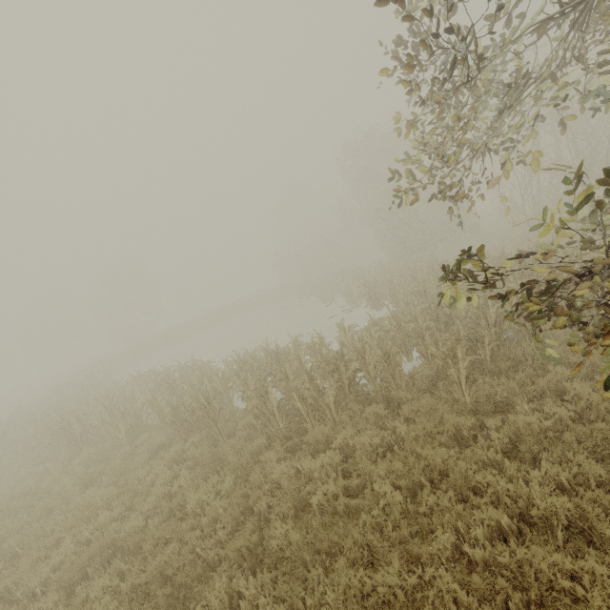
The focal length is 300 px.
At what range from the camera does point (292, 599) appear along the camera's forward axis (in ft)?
13.7

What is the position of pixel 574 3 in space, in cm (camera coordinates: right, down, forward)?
(314, -352, 355)

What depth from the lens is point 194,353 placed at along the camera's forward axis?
91.8 feet

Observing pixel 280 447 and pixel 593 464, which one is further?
pixel 280 447

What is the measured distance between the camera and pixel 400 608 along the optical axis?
377 cm

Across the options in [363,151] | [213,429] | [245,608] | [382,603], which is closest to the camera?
[382,603]

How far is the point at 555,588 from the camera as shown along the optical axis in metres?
3.24

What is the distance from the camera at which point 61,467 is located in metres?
11.9

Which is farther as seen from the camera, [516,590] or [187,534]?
[187,534]

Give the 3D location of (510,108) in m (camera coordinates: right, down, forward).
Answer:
(3.46, -3.31, 5.13)

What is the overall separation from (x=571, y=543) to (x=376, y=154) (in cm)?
3205

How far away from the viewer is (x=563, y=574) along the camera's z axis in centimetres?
337

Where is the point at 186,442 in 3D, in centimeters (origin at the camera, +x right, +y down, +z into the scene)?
(-371, 430, 953)

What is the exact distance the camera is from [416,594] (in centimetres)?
364

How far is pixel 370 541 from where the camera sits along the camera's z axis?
441 cm

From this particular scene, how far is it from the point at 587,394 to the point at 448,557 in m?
3.69

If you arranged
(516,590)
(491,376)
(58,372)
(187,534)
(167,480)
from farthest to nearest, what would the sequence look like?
(58,372) > (167,480) > (491,376) > (187,534) > (516,590)

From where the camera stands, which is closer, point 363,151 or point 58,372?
point 363,151

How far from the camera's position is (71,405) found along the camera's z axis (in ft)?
50.7

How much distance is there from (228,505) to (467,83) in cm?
812

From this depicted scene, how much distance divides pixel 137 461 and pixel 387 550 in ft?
28.3

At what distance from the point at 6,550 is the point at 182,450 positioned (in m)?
4.37

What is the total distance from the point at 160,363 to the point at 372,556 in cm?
2852
